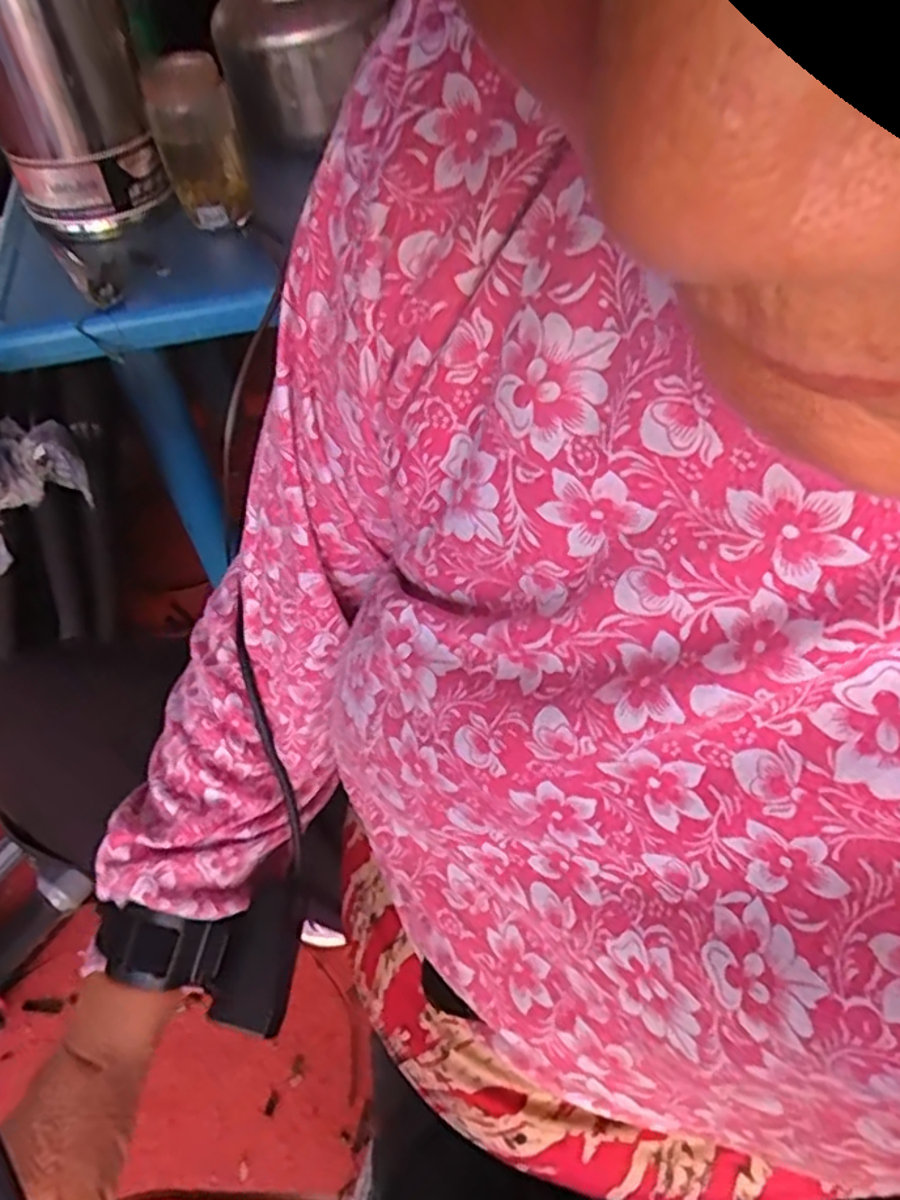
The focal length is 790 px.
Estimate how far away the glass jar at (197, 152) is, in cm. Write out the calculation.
Edge pixels: (175, 53), (225, 230)
True size ~ 17.5 cm
Size in pixels = sqrt((225 - 175)**2 + (230 - 53)**2) = 184 px
Depth = focal length * true size / size in pixels = 790 * 17.5 / 184 = 75.1 cm
